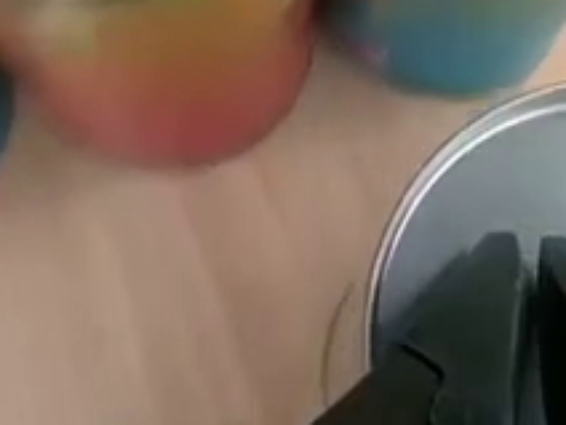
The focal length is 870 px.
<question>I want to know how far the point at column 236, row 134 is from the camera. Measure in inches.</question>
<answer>8 inches.</answer>
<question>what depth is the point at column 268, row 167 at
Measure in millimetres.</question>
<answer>206 millimetres.</answer>
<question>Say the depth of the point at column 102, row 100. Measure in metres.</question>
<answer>0.16 metres.</answer>
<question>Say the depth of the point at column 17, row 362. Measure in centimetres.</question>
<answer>20 centimetres.</answer>
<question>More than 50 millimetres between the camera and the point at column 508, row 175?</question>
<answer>Yep.</answer>
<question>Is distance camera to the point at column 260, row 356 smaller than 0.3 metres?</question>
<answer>Yep.</answer>
